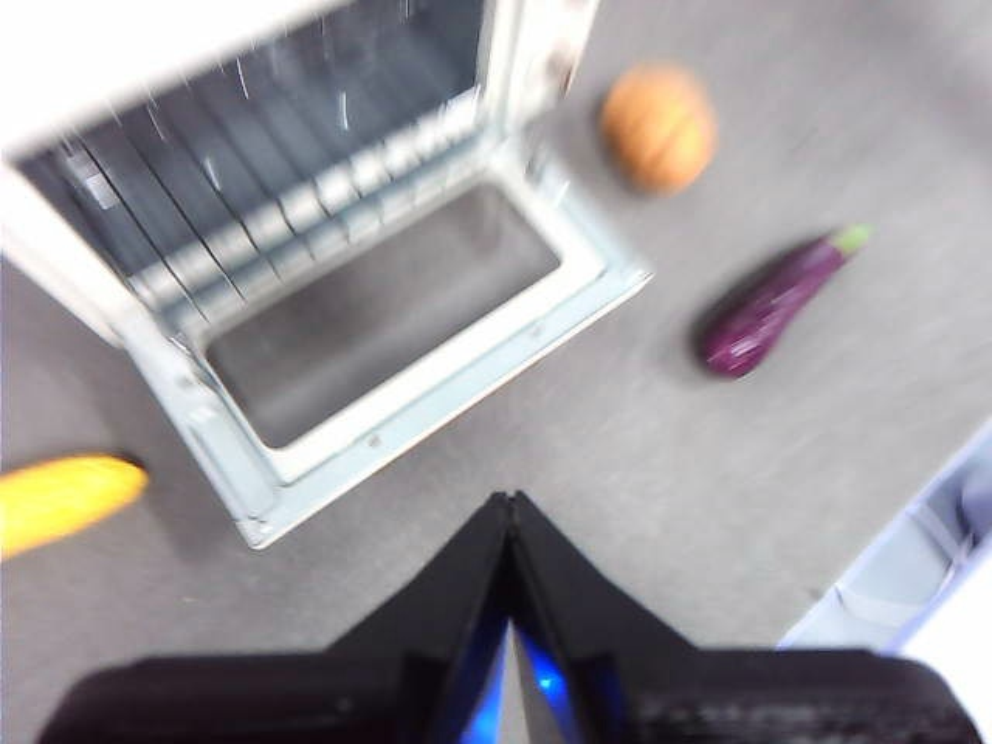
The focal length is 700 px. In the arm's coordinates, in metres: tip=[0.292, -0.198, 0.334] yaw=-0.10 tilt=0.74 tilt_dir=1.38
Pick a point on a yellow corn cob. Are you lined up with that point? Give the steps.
Yellow corn cob: at (62, 499)
Where the gripper would land, going straight down: (466, 619)
Error right in the picture ~ -0.226 m
Error up in the picture ~ 0.063 m
Picture right, in the arm's axes = (cos(yaw), sin(yaw)) = (cos(-0.10), sin(-0.10)) = (0.995, -0.100)
Picture up, in the arm's axes = (-sin(yaw), cos(yaw)) = (0.100, 0.995)
Move = error right * picture right + error up * picture up = -0.226 * (0.995, -0.100) + 0.063 * (0.100, 0.995) = (-0.219, 0.085) m
Goal = tip + move = (0.292, -0.198) + (-0.219, 0.085) = (0.073, -0.113) m
Distance to move = sqrt((-0.219)**2 + 0.085**2) = 0.235 m
Lined up (within 0.02 m)? 0.235 >= 0.02, so no
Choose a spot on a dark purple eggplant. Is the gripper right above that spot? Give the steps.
Dark purple eggplant: at (775, 299)
Where the gripper would land, going straight down: (466, 619)
Error right in the picture ~ 0.206 m
Error up in the picture ~ 0.203 m
Picture right, in the arm's axes = (cos(yaw), sin(yaw)) = (cos(-0.10), sin(-0.10)) = (0.995, -0.100)
Picture up, in the arm's axes = (-sin(yaw), cos(yaw)) = (0.100, 0.995)
Move = error right * picture right + error up * picture up = 0.206 * (0.995, -0.100) + 0.203 * (0.100, 0.995) = (0.225, 0.181) m
Goal = tip + move = (0.292, -0.198) + (0.225, 0.181) = (0.517, -0.017) m
Distance to move = sqrt(0.225**2 + 0.181**2) = 0.289 m
Lined up (within 0.02 m)? 0.289 >= 0.02, so no
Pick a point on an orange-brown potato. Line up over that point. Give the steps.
Orange-brown potato: at (659, 127)
Where the gripper would land, going straight down: (466, 619)
Error right in the picture ~ 0.126 m
Error up in the picture ~ 0.316 m
Picture right, in the arm's axes = (cos(yaw), sin(yaw)) = (cos(-0.10), sin(-0.10)) = (0.995, -0.100)
Picture up, in the arm's axes = (-sin(yaw), cos(yaw)) = (0.100, 0.995)
Move = error right * picture right + error up * picture up = 0.126 * (0.995, -0.100) + 0.316 * (0.100, 0.995) = (0.157, 0.302) m
Goal = tip + move = (0.292, -0.198) + (0.157, 0.302) = (0.449, 0.104) m
Distance to move = sqrt(0.157**2 + 0.302**2) = 0.340 m
Lined up before the move (within 0.02 m)? 0.340 >= 0.02, so no
